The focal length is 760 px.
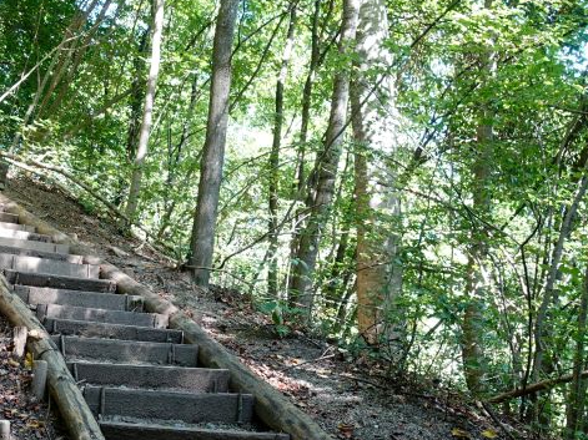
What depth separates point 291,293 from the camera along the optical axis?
1200 centimetres

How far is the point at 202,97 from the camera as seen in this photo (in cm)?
2146

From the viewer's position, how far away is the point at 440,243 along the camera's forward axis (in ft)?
27.5

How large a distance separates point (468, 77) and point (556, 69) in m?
1.12

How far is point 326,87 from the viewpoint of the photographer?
1588cm

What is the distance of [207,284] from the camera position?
32.9 feet

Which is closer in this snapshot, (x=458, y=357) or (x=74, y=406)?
(x=74, y=406)

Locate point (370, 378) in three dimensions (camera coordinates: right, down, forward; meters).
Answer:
(0.74, 1.58, 7.60)

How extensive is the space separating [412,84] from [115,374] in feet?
18.5

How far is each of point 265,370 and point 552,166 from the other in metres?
3.79

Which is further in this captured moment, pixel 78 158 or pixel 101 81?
pixel 101 81

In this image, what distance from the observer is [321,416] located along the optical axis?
6539mm

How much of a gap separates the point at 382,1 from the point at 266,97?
1094cm

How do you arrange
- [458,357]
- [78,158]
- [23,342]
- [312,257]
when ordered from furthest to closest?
1. [78,158]
2. [312,257]
3. [458,357]
4. [23,342]

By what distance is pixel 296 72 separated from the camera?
19563 millimetres

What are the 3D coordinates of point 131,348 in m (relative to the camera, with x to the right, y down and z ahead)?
(-1.52, 1.21, 6.92)

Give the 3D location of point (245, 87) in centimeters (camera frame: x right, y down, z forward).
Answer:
(-112, -290, 1700)

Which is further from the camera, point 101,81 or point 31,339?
point 101,81

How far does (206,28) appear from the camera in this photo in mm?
19169

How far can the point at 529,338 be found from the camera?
741 cm

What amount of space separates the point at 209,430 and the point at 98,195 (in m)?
7.56

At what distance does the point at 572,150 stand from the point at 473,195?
1.48 metres

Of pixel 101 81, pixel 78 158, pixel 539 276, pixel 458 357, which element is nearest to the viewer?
pixel 539 276
